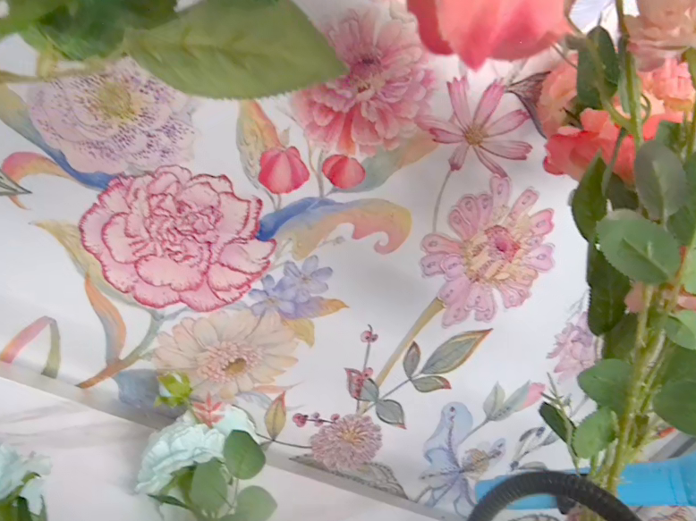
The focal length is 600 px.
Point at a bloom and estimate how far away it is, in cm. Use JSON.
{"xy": [492, 256], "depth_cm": 59.4}
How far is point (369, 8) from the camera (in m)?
0.443
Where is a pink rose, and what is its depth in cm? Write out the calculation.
Pixel: (170, 230)
Edge pixels: (98, 260), (257, 221)
Apparent size = √((257 − 98)² + (260 − 221)²) = 164 px
Actual size ≈ 13.6 cm
Distance = focal length × actual size / apparent size = 600 × 13.6 / 164 = 49.8 cm
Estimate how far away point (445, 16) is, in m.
0.135
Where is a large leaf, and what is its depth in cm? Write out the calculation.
Pixel: (230, 51)
Edge pixels: (128, 51), (331, 47)
Apparent size = √((331 − 128)² + (51 − 47)²) = 203 px
Actual size ≈ 5.8 cm
Distance = focal length × actual size / apparent size = 600 × 5.8 / 203 = 17.1 cm
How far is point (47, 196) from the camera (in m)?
0.462
